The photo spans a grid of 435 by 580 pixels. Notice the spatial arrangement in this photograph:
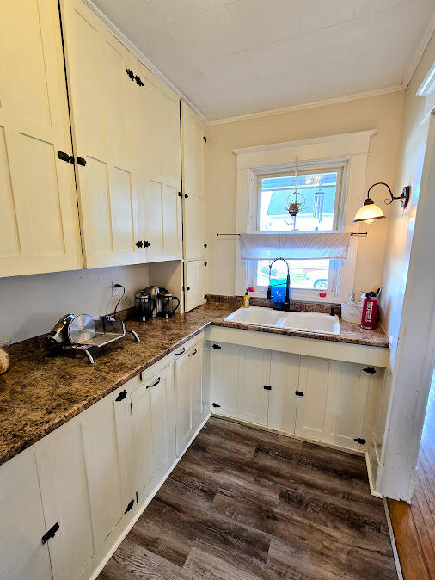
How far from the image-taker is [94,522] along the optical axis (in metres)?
1.17

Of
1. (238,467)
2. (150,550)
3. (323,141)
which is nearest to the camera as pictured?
(150,550)

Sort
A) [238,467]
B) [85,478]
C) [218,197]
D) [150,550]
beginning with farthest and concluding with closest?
1. [218,197]
2. [238,467]
3. [150,550]
4. [85,478]

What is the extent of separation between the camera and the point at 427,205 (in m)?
1.34

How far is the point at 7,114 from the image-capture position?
3.50 feet

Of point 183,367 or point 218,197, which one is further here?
point 218,197

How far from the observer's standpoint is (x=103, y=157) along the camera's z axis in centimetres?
151

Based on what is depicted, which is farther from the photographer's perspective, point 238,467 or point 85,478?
point 238,467

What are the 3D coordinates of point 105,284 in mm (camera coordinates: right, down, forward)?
(-820, -34, 1994)

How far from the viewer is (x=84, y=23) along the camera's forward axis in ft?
4.50

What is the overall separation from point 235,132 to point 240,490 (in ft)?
9.34

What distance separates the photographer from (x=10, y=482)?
0.83 meters

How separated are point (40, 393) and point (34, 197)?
2.73 feet

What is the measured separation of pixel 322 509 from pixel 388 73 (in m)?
2.80

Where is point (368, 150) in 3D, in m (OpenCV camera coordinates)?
(1.16, -1.07, 2.18)

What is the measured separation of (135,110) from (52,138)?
0.69m

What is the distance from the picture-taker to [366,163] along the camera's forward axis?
7.22 ft

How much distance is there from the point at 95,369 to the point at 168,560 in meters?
1.00

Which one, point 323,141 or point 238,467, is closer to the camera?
point 238,467

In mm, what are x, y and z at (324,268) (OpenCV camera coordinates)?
(954, -187, 2476)

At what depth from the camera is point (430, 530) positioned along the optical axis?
4.72 ft

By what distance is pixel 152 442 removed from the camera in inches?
61.7

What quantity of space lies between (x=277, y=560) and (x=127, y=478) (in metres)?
0.84
